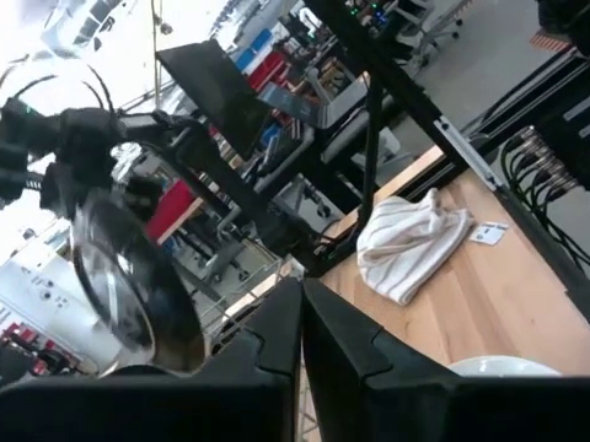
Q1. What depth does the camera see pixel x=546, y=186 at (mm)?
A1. 741

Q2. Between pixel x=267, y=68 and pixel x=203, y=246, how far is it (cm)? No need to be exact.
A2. 192

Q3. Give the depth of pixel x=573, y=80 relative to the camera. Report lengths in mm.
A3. 641

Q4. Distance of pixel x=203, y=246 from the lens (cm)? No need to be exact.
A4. 400

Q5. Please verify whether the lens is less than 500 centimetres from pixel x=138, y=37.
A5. Yes.

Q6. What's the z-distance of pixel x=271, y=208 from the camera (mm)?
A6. 822

